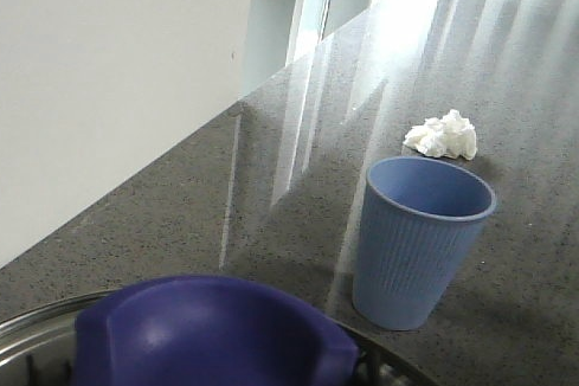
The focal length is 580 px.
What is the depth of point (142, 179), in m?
0.56
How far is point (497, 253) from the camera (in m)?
0.52
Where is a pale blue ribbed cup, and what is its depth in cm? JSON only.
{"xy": [411, 231], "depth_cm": 35.7}
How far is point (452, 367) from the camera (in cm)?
39.6
